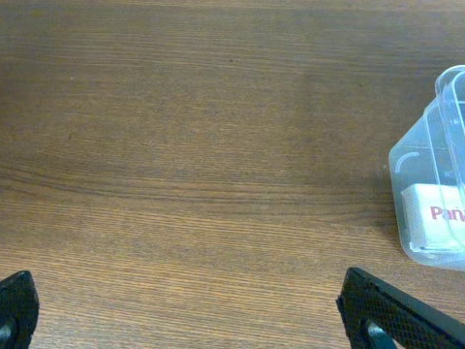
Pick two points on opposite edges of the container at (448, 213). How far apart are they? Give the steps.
Actual size ≈ 15.9 cm
Edges: (445, 72), (445, 268)
Apparent size = 268 − 72 = 196 px
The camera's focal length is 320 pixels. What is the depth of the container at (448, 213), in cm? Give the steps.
Distance = focal length × actual size ÷ apparent size = 320 × 15.9 ÷ 196 = 26.0 cm
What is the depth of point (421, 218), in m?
0.250
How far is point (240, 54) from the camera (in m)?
0.379
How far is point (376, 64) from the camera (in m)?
0.360
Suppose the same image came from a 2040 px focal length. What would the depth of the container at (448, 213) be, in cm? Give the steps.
Distance = focal length × actual size ÷ apparent size = 2040 × 15.9 ÷ 196 = 165.5 cm
